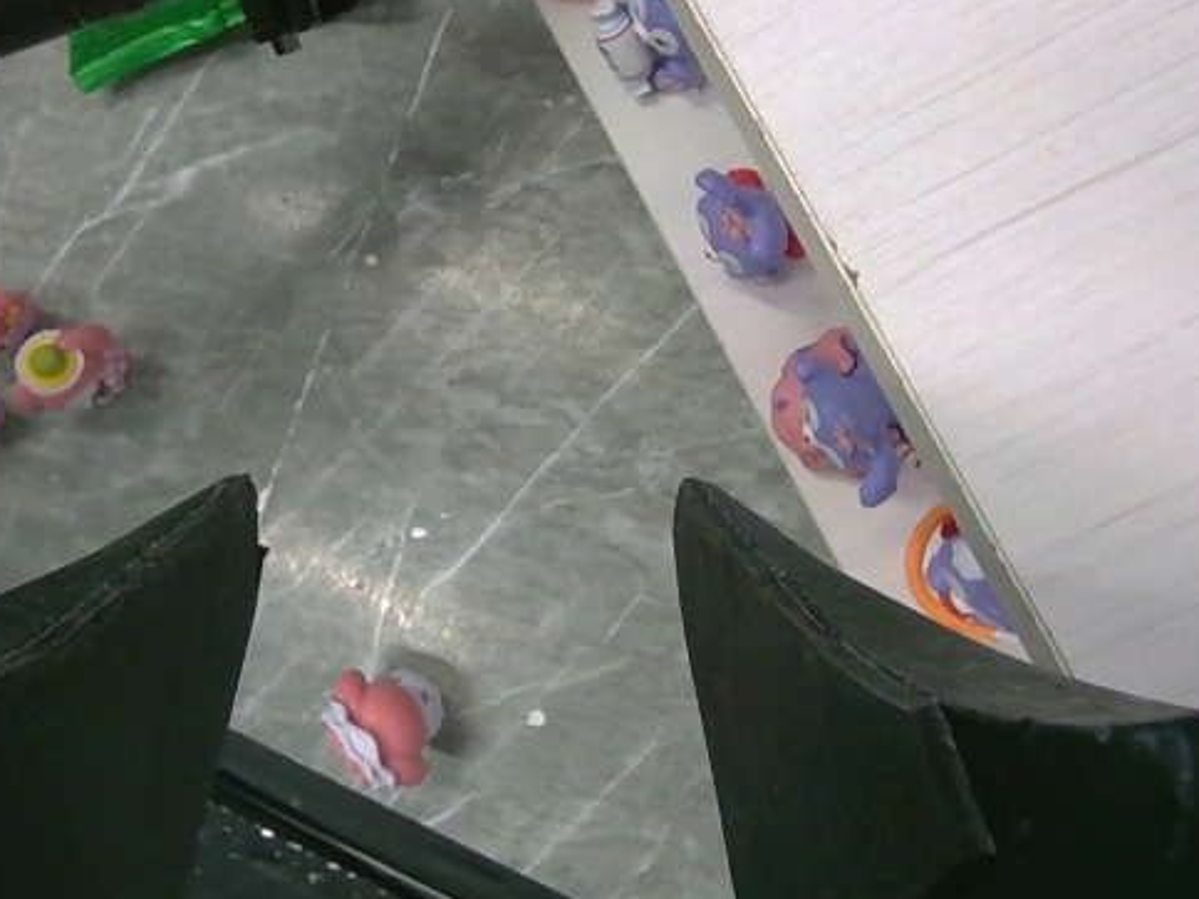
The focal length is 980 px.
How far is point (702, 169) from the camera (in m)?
0.373
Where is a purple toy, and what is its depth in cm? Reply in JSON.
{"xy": [836, 419], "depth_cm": 33.8}
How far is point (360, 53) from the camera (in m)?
0.520
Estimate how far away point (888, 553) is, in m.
0.383
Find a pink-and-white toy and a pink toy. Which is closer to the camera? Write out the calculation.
Pink-and-white toy: at (75, 365), depth ≈ 48.7 cm
Pink toy: at (385, 721), depth ≈ 43.6 cm
Depths: 43.6 < 48.7
Answer: pink toy
